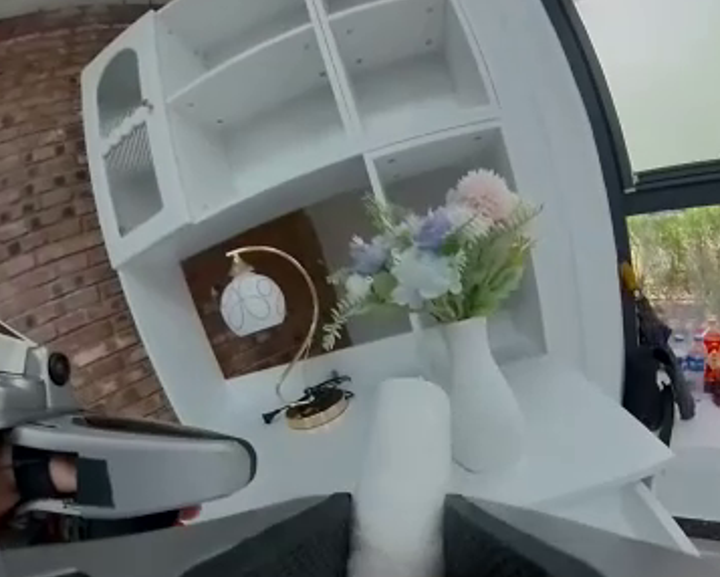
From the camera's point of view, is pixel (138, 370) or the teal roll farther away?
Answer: no teal roll visible
Which of these is closer to the viewer: the small white roll or pixel (491, 192)?
Answer: the small white roll
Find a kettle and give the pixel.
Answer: no kettle in this image
